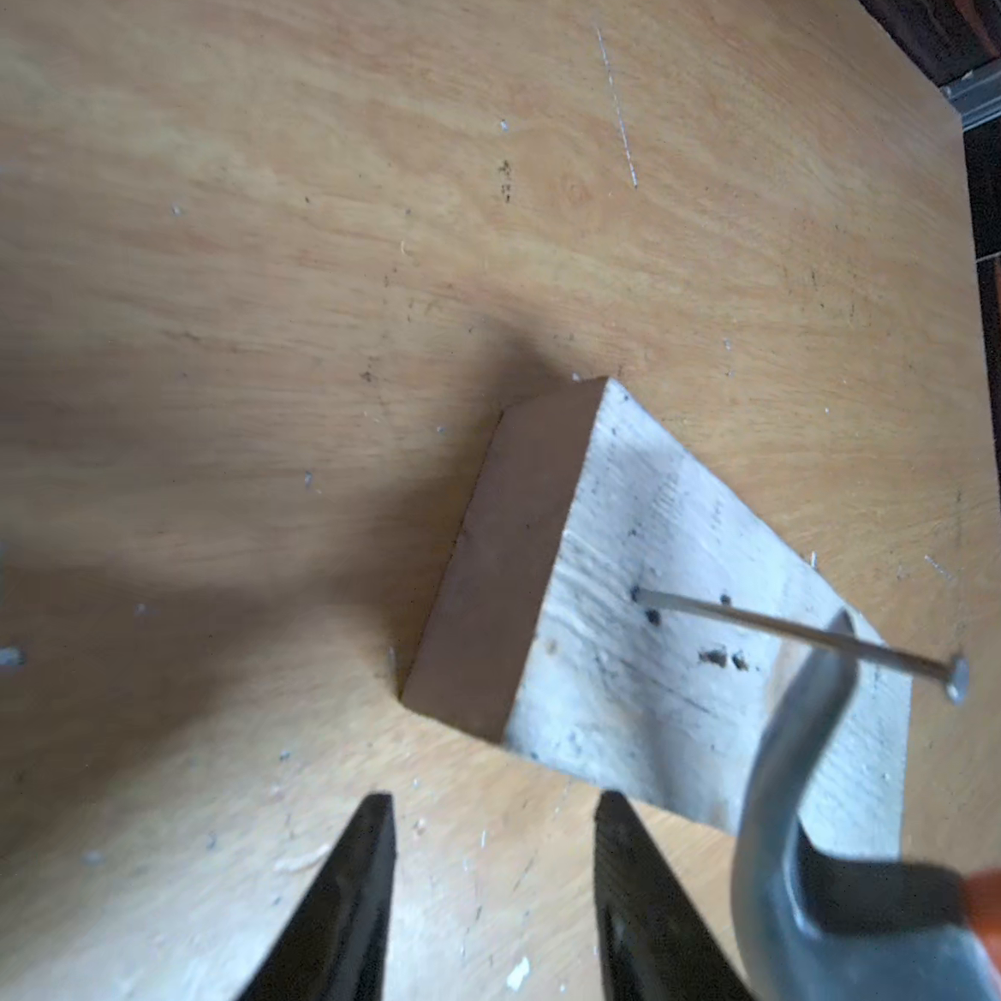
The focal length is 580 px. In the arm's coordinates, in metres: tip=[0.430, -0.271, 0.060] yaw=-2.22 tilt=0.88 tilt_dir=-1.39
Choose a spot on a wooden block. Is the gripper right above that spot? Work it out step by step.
Wooden block: pixel (602, 692)
Going straight down, the gripper lands at: (360, 756)
Error right in the picture ≈ 0.034 m
Error up in the picture ≈ 0.015 m
Picture right, in the arm's axes = (cos(yaw), sin(yaw)) = (cos(-2.22), sin(-2.22)) = (-0.605, -0.797)
Picture up, in the arm's axes = (-sin(yaw), cos(yaw)) = (0.797, -0.605)
Move = error right × picture right + error up × picture up = 0.034 × (-0.605, -0.797) + 0.015 × (0.797, -0.605) = (-0.009, -0.036) m
New position = tip + move = (0.430, -0.271) + (-0.009, -0.036) = (0.421, -0.307) m
Distance to move = √((-0.009)² + (-0.036)²) = 0.037 m
Lined up (within 0.02 m)? 0.037 ≥ 0.02, so no
